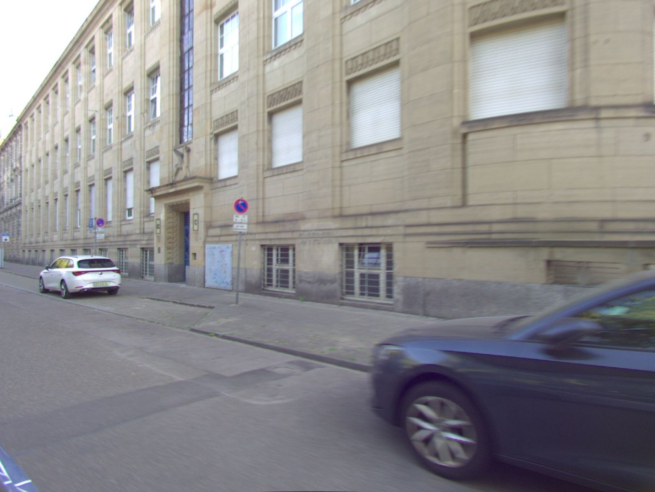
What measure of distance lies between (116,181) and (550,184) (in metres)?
21.8

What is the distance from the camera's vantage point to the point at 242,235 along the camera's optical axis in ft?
44.4

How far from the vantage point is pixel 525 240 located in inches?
287

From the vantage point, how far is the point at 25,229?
141ft

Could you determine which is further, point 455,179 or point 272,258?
point 272,258

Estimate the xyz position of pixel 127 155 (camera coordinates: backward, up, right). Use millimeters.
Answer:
(-21613, 4751, -10755)

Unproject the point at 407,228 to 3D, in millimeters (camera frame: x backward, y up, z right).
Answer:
(-9068, 382, 1765)

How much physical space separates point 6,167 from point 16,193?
1046cm

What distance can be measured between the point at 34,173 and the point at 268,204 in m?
37.7

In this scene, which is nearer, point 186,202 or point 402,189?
point 402,189

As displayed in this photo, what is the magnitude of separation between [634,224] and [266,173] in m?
9.38

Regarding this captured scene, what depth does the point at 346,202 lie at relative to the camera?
1062 cm

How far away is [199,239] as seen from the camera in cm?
1534

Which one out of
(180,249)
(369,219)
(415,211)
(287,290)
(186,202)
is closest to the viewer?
(415,211)

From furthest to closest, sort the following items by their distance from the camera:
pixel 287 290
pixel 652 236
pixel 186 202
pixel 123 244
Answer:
1. pixel 123 244
2. pixel 186 202
3. pixel 287 290
4. pixel 652 236

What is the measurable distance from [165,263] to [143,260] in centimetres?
299

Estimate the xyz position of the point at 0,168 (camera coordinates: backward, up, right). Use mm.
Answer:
(-58075, 11040, -47842)

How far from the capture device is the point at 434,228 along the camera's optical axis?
859 cm

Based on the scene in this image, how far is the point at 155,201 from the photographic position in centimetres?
1826

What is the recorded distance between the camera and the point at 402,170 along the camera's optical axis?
938 cm

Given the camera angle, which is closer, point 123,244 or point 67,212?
point 123,244

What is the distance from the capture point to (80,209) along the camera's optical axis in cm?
2720

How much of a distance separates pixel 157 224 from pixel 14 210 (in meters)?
42.0
